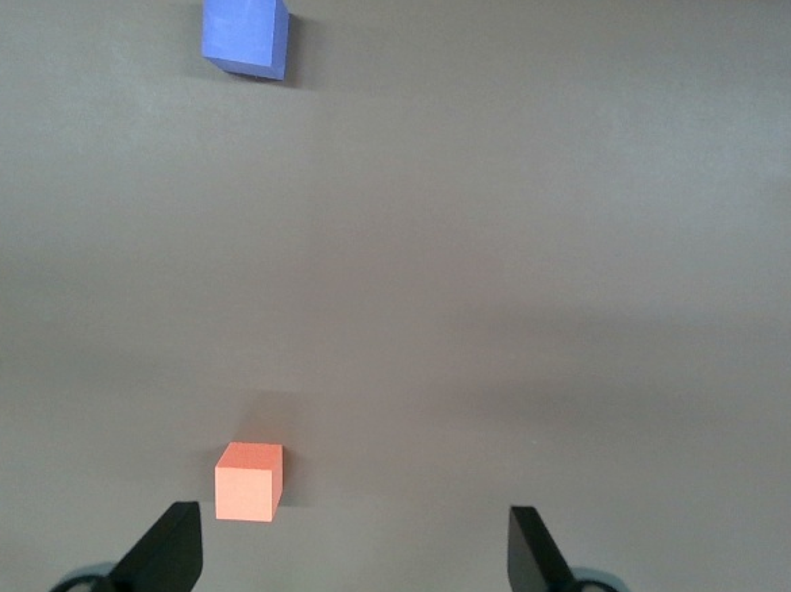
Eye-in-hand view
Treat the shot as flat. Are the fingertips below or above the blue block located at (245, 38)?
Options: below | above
below
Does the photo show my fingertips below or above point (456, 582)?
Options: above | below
above
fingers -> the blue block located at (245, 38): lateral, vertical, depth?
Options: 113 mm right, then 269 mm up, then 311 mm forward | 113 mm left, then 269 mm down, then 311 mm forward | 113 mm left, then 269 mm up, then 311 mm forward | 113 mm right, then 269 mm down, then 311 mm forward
113 mm left, then 269 mm up, then 311 mm forward
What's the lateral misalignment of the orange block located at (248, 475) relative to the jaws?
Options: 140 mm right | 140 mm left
140 mm left
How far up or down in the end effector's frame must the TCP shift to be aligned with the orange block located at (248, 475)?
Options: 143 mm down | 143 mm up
143 mm down
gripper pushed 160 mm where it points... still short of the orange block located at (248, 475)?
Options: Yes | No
Yes
